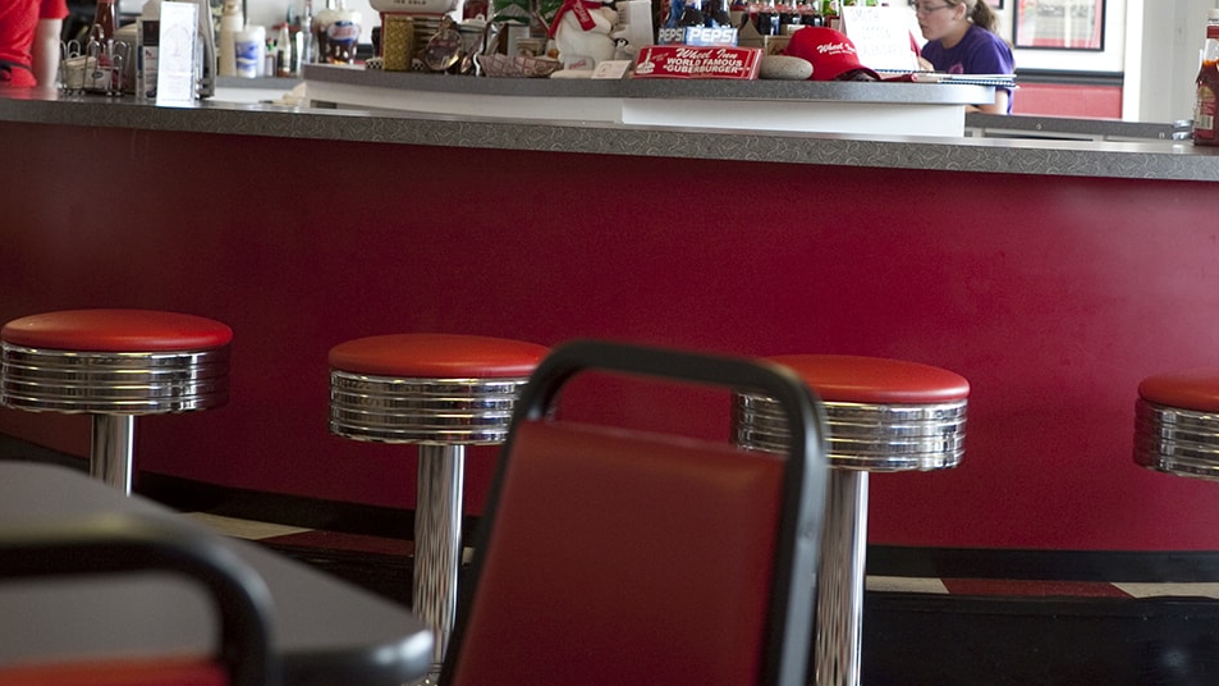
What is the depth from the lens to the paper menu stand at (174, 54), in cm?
449.6
